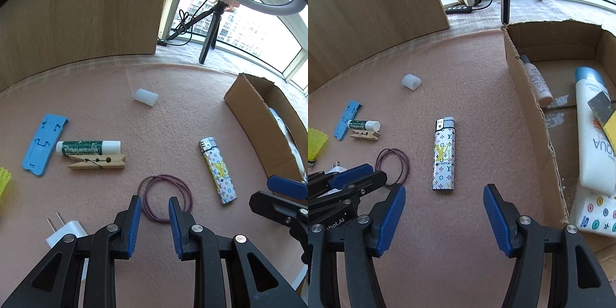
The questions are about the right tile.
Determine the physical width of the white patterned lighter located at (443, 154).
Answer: 22 mm.
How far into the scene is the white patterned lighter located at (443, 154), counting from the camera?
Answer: 175 mm.
